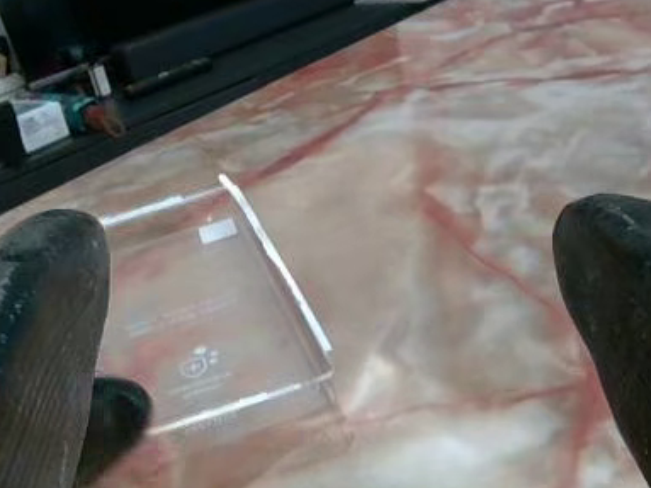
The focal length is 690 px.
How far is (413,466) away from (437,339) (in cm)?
5.9

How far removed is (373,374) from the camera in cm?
23.6

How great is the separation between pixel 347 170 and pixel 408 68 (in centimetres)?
19.3

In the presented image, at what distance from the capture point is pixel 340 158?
412mm

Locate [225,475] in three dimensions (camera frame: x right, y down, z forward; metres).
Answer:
(-0.031, 0.071, 0.207)

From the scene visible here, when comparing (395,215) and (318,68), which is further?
(318,68)

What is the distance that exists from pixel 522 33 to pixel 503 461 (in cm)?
45.5

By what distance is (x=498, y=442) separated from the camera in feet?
0.660

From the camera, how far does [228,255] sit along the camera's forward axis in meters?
0.331

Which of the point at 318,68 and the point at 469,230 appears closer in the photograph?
the point at 469,230

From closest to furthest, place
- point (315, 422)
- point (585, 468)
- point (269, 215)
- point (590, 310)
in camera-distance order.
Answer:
point (590, 310) < point (585, 468) < point (315, 422) < point (269, 215)

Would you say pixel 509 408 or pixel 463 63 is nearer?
pixel 509 408

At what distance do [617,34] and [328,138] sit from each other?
0.234 meters

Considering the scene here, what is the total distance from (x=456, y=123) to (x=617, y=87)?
9.6cm

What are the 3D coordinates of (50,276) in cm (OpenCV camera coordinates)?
(-3.0, 0.3, 7.2)

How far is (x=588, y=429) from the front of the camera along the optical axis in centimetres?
20.1

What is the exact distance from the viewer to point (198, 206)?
0.391 metres

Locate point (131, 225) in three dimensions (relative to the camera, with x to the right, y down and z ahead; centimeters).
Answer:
(-11.1, -1.1, 38.8)

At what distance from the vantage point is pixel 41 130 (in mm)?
1081

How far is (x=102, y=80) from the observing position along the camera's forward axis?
4.251ft

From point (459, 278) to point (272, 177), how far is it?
16.4cm

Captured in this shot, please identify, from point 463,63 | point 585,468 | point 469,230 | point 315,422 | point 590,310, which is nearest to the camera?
point 590,310

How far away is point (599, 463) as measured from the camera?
189 mm
